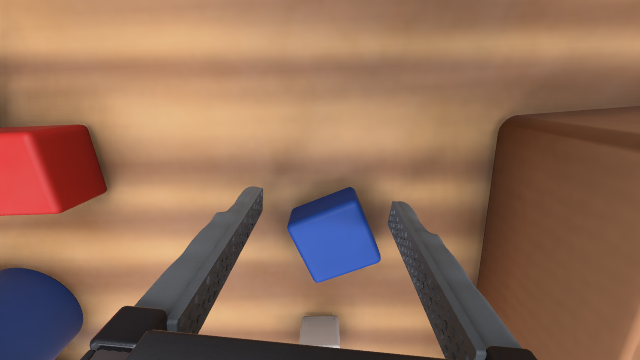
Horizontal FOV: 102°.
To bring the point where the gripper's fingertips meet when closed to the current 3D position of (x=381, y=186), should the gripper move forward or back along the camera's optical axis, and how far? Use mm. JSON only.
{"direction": "forward", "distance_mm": 22}

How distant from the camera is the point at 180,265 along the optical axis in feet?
0.295

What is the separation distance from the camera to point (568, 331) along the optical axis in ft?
0.422

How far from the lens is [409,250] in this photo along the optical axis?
12.6 cm

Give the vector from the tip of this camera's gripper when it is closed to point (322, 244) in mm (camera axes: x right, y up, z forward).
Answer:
(-2, -25, 3)

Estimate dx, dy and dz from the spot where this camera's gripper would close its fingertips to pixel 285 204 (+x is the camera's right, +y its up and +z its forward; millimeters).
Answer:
(-30, -2, 28)

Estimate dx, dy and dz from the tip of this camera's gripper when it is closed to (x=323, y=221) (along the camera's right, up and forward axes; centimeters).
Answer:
(-0.2, -1.0, -0.2)

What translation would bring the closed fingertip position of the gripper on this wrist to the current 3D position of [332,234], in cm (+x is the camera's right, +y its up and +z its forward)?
(0.4, -1.8, 0.1)

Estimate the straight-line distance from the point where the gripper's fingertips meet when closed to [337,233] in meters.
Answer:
0.019

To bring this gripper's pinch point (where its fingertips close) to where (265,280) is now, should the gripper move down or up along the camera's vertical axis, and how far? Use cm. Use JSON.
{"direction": "down", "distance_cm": 6.7}

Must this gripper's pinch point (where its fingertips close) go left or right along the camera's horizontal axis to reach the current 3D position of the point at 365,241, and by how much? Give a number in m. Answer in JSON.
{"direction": "right", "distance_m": 0.025}

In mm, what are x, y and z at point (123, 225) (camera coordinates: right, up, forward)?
(-152, -35, 203)

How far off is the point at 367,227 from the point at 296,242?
4.7 cm

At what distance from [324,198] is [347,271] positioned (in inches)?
2.04

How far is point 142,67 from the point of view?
0.166 meters

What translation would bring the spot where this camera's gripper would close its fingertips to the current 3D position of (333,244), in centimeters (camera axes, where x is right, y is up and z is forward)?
(0.5, -2.5, 0.3)

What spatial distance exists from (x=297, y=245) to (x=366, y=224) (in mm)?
47

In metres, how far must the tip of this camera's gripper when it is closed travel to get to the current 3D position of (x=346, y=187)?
0.029

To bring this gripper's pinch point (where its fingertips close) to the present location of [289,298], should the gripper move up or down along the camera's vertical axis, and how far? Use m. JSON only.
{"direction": "down", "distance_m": 0.084}

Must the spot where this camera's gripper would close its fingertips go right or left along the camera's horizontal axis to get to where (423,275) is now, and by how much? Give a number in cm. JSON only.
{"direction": "right", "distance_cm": 3.8}
